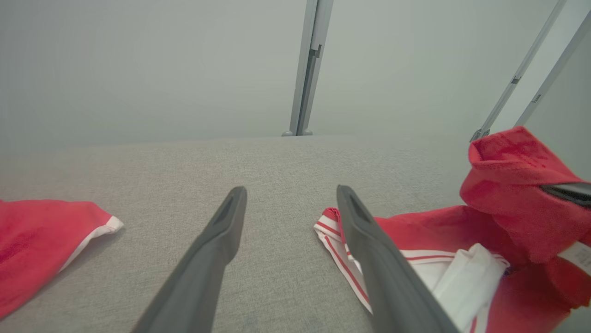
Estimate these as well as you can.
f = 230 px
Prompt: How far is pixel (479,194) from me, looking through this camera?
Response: Approximately 18.3cm.

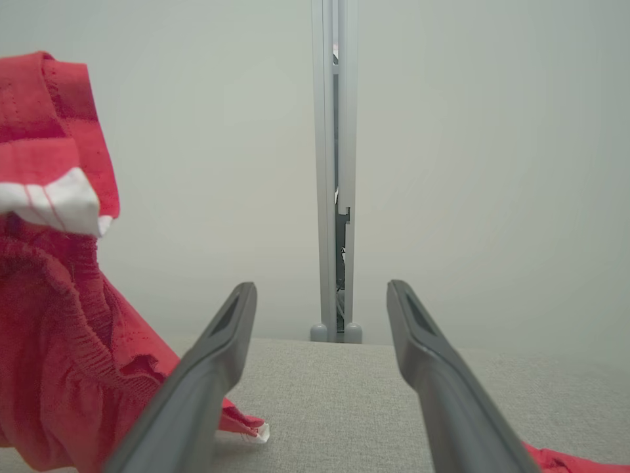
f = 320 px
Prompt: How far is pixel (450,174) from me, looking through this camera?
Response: Approximately 59.5cm.

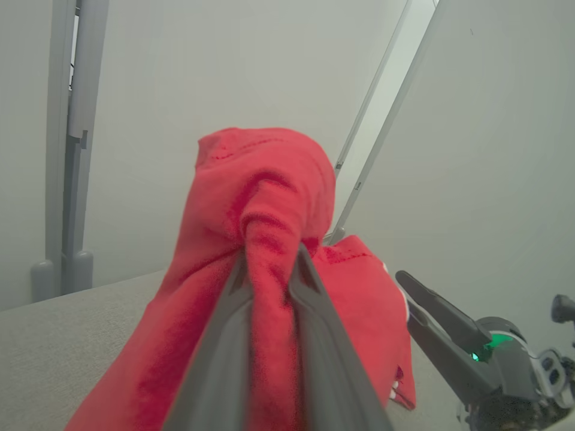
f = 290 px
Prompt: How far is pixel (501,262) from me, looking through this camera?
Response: Approximately 89.9cm.

